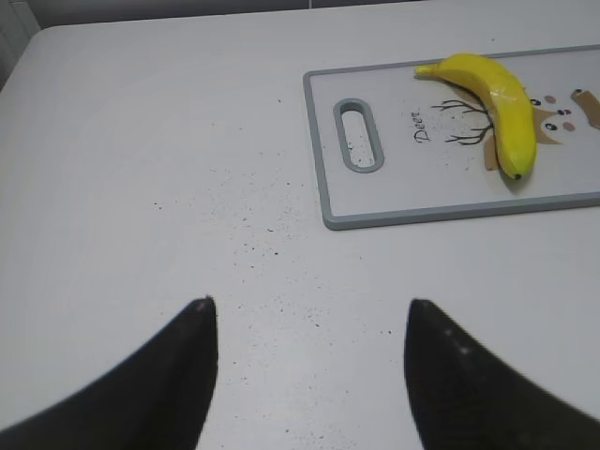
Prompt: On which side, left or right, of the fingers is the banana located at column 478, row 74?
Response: right

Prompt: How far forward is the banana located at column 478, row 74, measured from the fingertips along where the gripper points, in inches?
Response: 15.5

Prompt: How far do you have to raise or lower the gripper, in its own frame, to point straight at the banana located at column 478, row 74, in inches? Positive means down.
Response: -1.5

